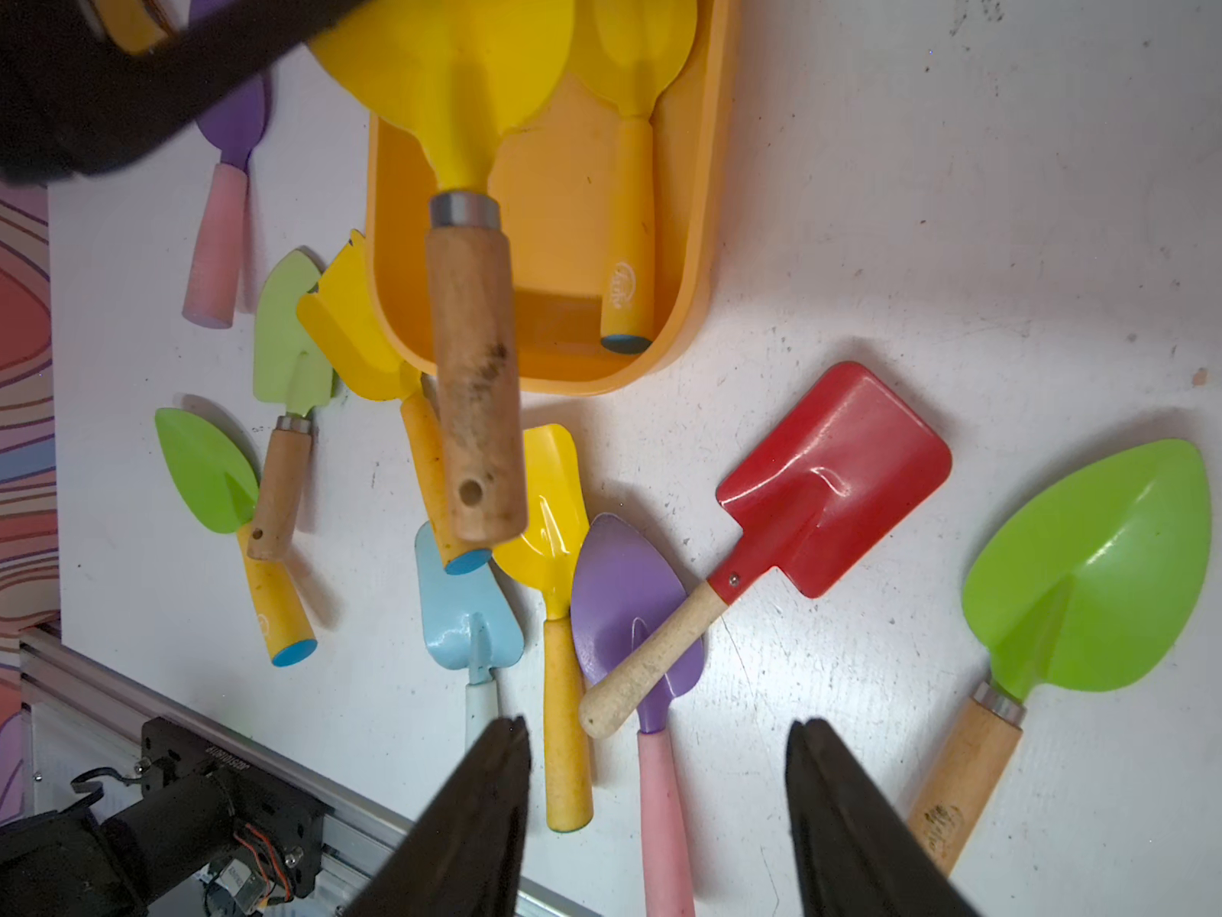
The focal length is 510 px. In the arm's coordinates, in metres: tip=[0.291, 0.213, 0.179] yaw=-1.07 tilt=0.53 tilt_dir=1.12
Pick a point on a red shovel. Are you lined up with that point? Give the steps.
Red shovel: at (832, 476)
Spot straight below the gripper: (780, 556)
Gap right in the image ~ 0.024 m
Gap up in the image ~ 0.037 m
Image right, in the arm's axes = (cos(yaw), sin(yaw)) = (cos(-1.07), sin(-1.07)) = (0.480, -0.877)
Image up, in the arm's axes = (-sin(yaw), cos(yaw)) = (0.877, 0.480)
Move = gap right * image right + gap up * image up = 0.024 * (0.480, -0.877) + 0.037 * (0.877, 0.480) = (0.044, -0.003) m
Goal = tip + move = (0.291, 0.213) + (0.044, -0.003) = (0.335, 0.210) m
Distance to move = sqrt(0.044**2 + (-0.003)**2) = 0.044 m
Lined up (within 0.02 m)? 0.044 >= 0.02, so no
